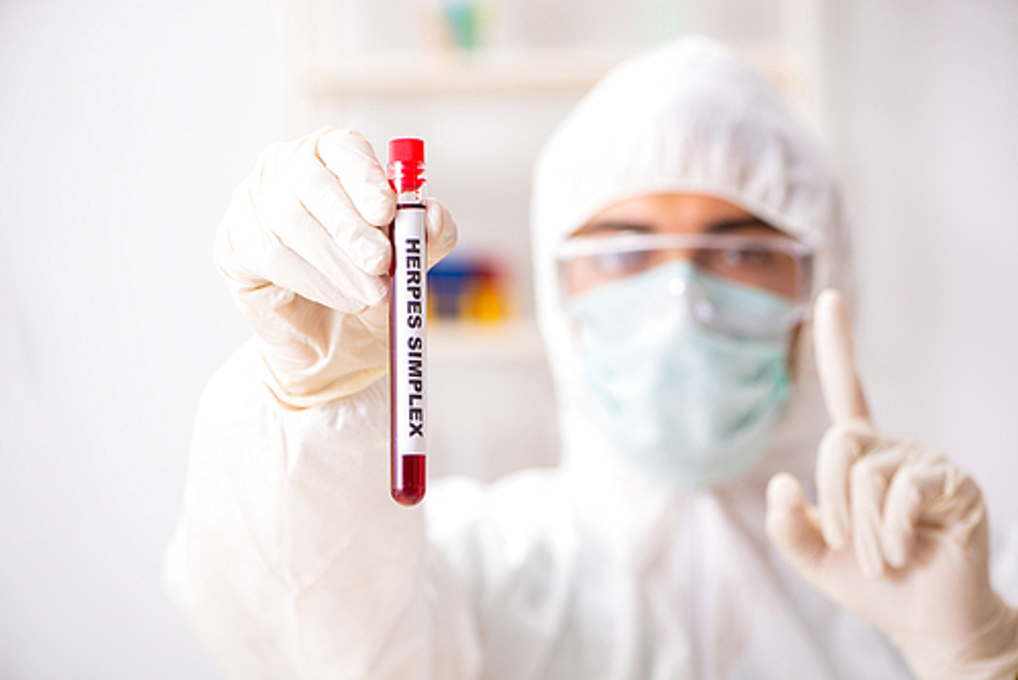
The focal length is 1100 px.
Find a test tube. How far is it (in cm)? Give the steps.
Location: (410, 322)
Endpoints: (406, 139), (410, 501)
Size in pixels = sqrt((410 - 406)^2 + (501 - 139)^2) = 362 px
True size ≈ 14.8 cm
Distance from the camera = focal length * true size / size in pixels = 1100 * 14.8 / 362 = 45.0 cm
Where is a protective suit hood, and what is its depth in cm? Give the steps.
Location: (683, 151)
Endpoints: (650, 497), (699, 37)
Size in pixels = sqrt((699 - 650)^2 + (497 - 37)^2) = 463 px
True size ≈ 31.6 cm
Distance from the camera = focal length * true size / size in pixels = 1100 * 31.6 / 463 = 75.1 cm
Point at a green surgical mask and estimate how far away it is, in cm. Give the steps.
Location: (681, 375)
Endpoints: (603, 286), (756, 461)
Size in pixels = sqrt((756 - 603)^2 + (461 - 286)^2) = 232 px
True size ≈ 14.8 cm
Distance from the camera = focal length * true size / size in pixels = 1100 * 14.8 / 232 = 70.2 cm
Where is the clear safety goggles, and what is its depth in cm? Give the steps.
Location: (703, 279)
Endpoints: (558, 259), (811, 290)
Size in pixels = sqrt((811 - 558)^2 + (290 - 259)^2) = 255 px
True size ≈ 16.7 cm
Distance from the camera = focal length * true size / size in pixels = 1100 * 16.7 / 255 = 72.0 cm
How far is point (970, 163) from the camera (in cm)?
105.4
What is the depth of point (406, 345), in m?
0.45
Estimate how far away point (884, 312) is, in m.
1.08
